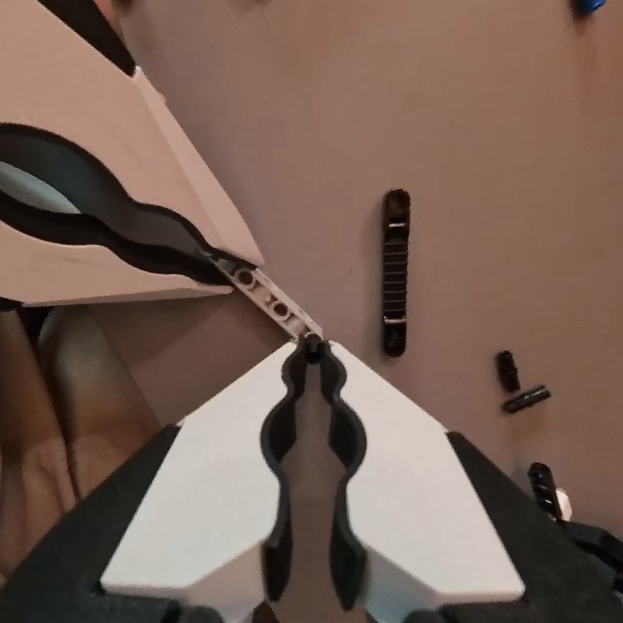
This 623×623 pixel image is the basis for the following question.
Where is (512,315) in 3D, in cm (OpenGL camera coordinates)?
(7.3, -0.4, -16.1)

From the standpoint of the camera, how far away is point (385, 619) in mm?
66

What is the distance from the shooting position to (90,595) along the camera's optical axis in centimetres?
5.7

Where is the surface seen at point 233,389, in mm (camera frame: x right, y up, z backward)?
(-19, -20, -105)

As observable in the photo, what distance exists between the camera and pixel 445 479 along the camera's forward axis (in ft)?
0.25

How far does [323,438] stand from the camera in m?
0.18

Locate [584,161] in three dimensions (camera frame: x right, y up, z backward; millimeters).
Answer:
(86, 44, -147)

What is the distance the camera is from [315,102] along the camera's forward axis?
0.15 metres

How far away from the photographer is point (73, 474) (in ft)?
0.75

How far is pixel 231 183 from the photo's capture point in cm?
15.5

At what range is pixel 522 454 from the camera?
0.17 metres

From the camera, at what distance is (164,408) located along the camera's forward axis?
17.8 centimetres
